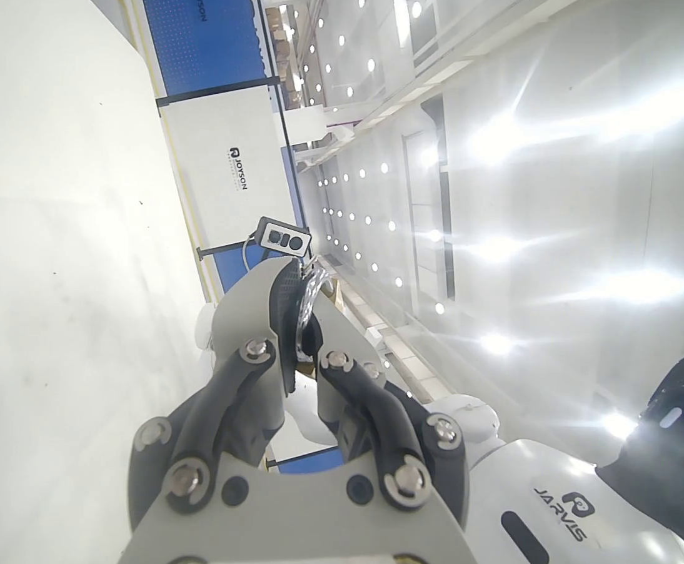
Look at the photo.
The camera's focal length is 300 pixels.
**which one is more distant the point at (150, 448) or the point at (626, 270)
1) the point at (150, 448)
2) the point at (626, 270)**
2)

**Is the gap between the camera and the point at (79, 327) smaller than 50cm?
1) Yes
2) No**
1)

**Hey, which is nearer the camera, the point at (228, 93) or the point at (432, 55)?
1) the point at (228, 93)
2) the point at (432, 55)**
1)

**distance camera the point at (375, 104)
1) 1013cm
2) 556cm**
2)

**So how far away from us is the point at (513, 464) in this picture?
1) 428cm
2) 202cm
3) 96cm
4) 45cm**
4)

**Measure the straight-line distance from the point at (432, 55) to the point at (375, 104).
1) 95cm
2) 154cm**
2)

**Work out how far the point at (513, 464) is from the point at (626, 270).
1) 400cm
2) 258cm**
1)

